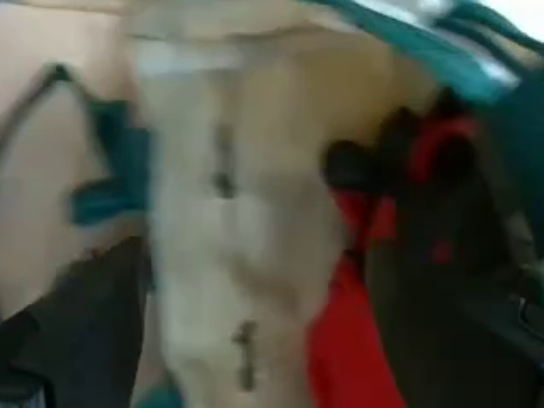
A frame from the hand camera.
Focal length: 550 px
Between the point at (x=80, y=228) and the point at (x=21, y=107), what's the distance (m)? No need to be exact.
Approx. 0.05 meters
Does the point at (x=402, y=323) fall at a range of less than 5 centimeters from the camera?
No
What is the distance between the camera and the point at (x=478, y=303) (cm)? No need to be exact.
Approx. 8 centimeters
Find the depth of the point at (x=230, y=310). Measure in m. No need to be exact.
Approx. 0.21 meters
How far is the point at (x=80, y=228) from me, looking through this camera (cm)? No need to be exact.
Approx. 20 centimeters
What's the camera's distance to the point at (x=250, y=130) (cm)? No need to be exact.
Approx. 20 centimeters
